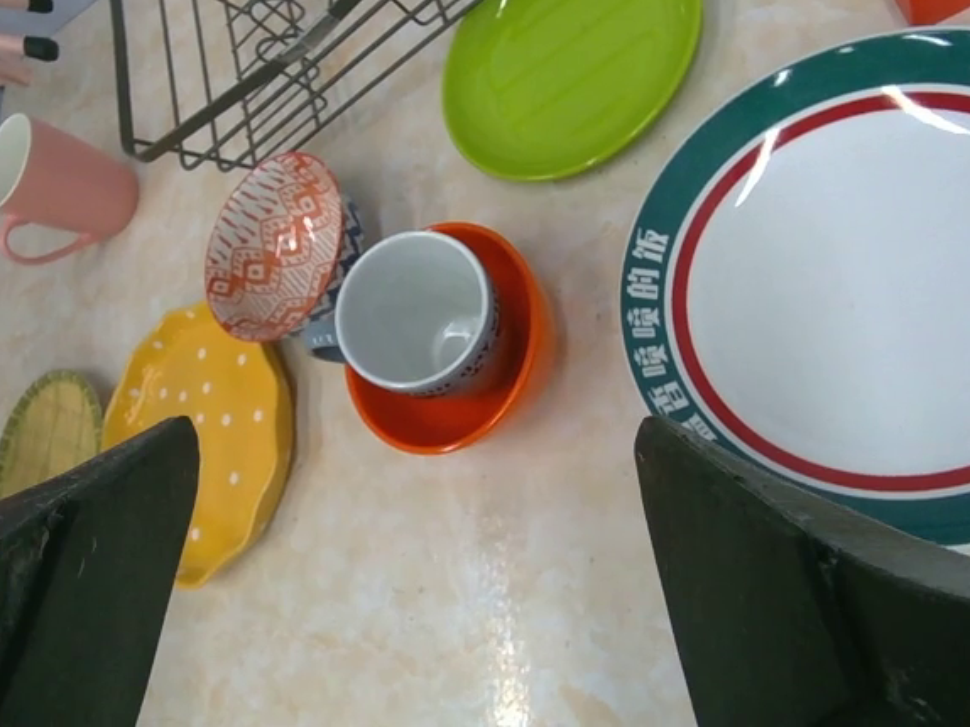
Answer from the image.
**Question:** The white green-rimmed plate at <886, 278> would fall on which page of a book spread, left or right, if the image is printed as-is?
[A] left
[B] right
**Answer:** [B]

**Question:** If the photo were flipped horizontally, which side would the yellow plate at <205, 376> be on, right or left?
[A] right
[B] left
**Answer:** [A]

